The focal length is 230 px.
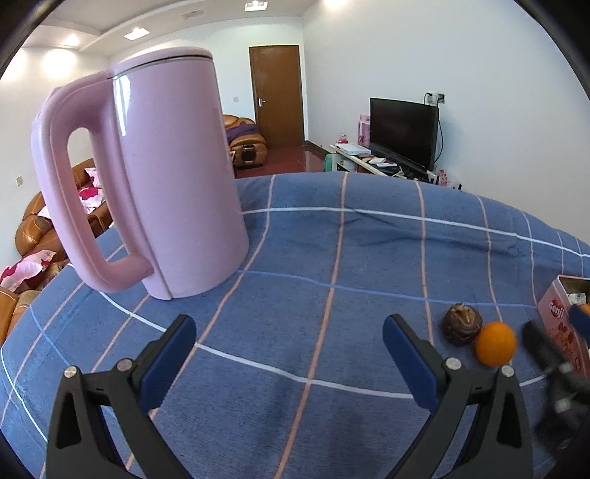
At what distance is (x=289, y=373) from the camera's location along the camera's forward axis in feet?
0.448

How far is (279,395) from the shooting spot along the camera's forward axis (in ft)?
0.406

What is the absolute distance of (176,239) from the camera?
0.169 meters

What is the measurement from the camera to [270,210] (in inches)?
10.64

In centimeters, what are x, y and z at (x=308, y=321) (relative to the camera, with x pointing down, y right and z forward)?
(5.4, 1.6, 17.1)

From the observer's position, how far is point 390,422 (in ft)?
0.332

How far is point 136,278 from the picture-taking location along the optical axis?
0.154 m

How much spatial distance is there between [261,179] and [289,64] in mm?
4203

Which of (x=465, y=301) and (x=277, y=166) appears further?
(x=277, y=166)

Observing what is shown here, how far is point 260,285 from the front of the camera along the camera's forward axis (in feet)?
0.679

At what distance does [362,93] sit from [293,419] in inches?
102.31

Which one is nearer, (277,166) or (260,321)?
(260,321)

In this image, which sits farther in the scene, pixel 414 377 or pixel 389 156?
pixel 389 156

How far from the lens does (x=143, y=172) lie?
12.9 centimetres

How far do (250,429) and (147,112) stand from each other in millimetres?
214

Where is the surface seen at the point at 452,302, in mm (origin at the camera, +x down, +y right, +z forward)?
(48, 155, 168)

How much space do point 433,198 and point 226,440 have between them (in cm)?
29.1

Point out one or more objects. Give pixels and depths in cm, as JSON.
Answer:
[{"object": "brown fruit", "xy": [461, 324], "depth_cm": 13.2}, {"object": "tall pink kettle", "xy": [162, 177], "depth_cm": 13.8}]
